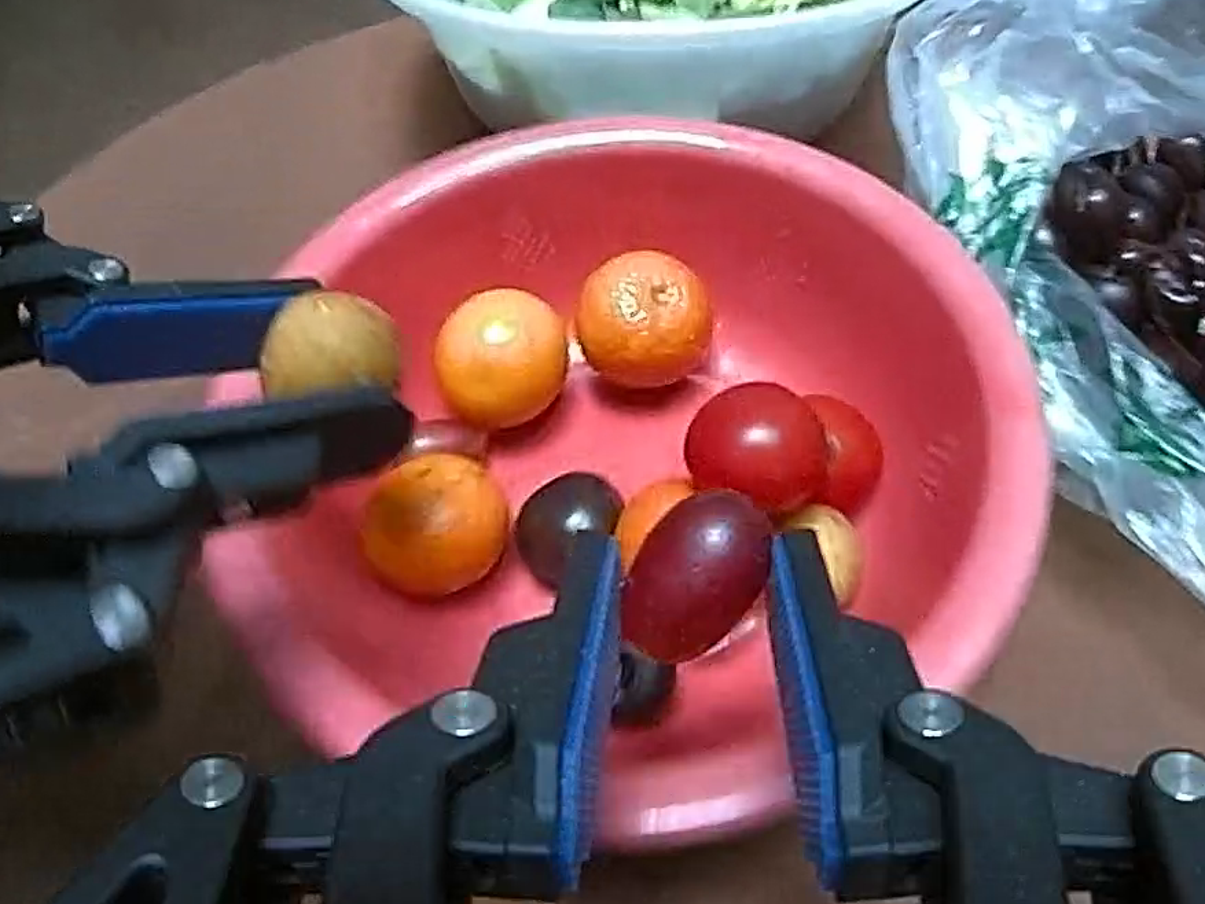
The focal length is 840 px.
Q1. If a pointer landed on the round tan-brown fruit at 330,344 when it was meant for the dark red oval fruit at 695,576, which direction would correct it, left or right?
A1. Right

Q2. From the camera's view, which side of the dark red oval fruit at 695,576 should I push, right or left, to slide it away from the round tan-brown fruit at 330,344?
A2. Left

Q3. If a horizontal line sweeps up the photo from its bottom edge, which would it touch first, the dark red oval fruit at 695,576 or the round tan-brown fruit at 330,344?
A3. The dark red oval fruit

